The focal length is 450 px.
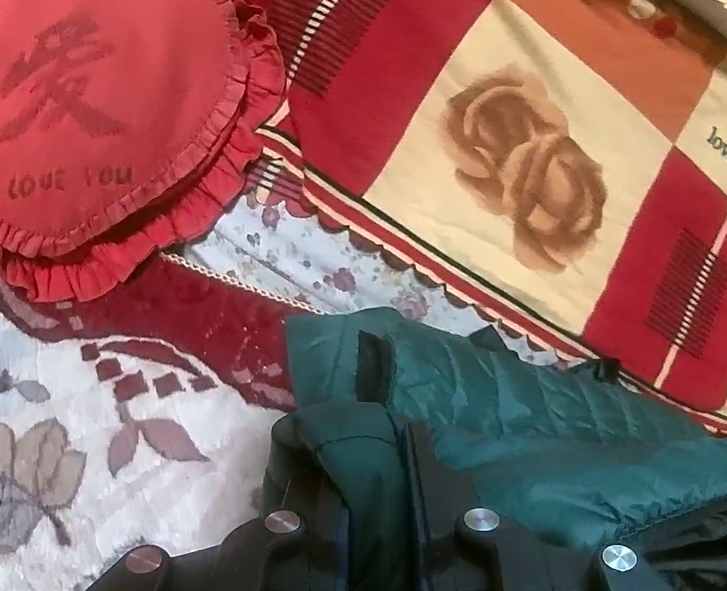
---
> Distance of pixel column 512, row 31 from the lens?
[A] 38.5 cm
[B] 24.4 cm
[A] 38.5 cm
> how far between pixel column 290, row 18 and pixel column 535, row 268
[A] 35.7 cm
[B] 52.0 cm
[A] 35.7 cm
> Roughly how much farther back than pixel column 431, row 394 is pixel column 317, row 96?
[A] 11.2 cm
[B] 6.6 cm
[A] 11.2 cm
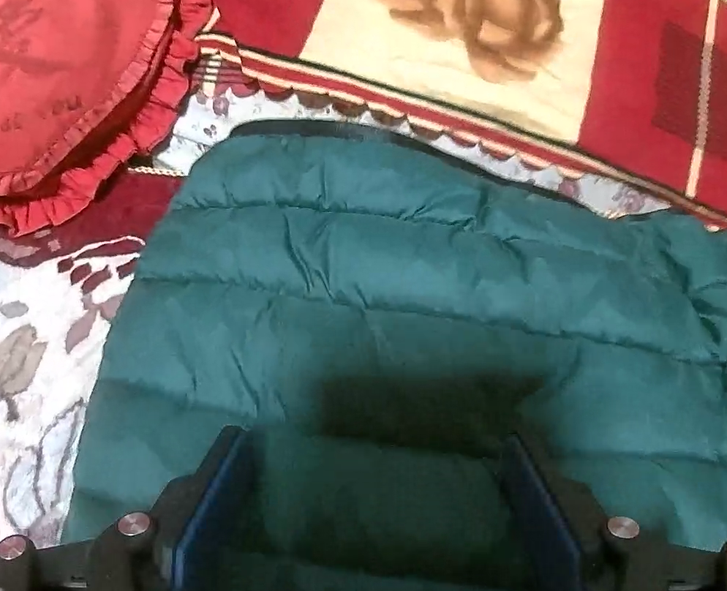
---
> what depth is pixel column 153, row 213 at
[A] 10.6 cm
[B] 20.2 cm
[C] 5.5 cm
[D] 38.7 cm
[D] 38.7 cm
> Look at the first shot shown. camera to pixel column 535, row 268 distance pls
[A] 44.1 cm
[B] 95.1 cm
[A] 44.1 cm
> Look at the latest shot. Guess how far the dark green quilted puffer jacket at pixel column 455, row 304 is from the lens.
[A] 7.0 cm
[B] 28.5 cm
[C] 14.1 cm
[C] 14.1 cm
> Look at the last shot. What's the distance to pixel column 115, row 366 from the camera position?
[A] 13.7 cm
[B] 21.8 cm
[A] 13.7 cm
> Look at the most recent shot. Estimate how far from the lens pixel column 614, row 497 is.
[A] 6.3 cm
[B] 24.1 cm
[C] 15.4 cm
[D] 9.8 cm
[D] 9.8 cm
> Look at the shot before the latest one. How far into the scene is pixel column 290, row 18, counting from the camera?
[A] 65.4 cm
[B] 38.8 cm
[B] 38.8 cm
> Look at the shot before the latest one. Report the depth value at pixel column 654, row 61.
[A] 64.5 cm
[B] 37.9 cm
[B] 37.9 cm
